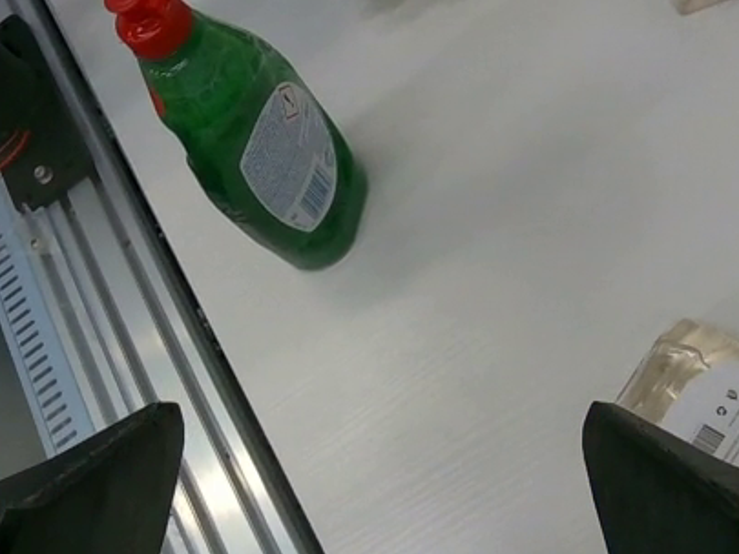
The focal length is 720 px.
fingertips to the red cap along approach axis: 20.0 centimetres
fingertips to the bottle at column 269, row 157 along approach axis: 21.7 centimetres
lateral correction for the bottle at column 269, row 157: left
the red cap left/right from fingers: 9.2 centimetres left
